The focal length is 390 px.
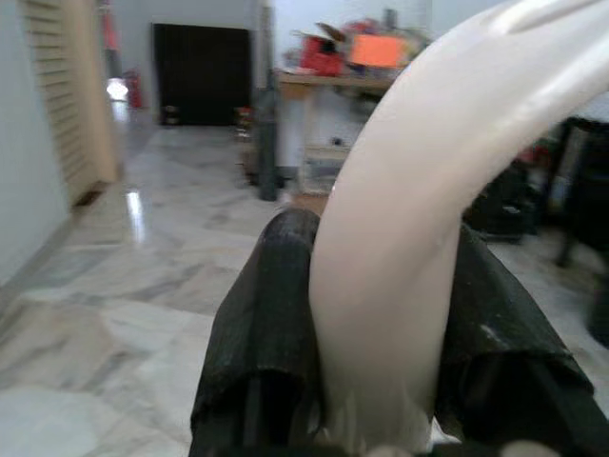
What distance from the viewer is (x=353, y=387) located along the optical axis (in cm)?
6.0

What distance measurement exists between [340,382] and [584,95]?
2.35 inches

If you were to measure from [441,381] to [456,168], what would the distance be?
34 mm

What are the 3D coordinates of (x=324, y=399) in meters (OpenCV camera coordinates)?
(0.003, 0.029, 0.063)

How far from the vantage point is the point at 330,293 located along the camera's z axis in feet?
0.187

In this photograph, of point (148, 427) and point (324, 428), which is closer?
point (324, 428)

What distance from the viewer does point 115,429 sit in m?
0.915

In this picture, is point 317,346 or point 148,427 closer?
point 317,346

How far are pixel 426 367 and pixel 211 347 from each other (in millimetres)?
34

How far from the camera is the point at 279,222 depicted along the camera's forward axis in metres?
0.084

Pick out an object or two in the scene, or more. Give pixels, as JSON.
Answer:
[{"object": "dustpan handle", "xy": [419, 219]}]

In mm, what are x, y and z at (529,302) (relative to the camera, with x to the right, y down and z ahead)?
(40, 14, 69)

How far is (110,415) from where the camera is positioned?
3.097ft

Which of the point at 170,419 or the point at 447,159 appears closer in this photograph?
the point at 447,159

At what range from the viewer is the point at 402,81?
0.225ft

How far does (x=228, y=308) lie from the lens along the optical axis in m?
0.063

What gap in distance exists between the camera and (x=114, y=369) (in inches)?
41.73
